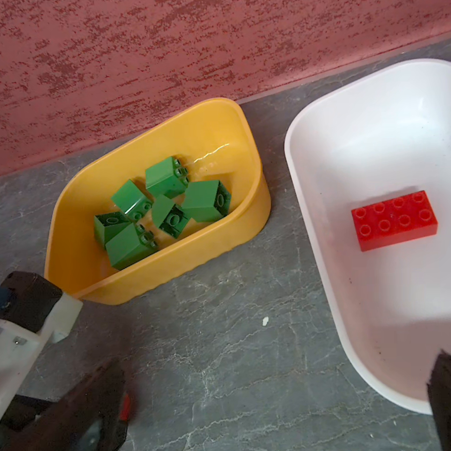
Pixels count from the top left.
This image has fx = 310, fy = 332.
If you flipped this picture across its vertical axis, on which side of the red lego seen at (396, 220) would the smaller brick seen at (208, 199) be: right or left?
right
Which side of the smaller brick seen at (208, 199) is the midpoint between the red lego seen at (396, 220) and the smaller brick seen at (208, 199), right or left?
right
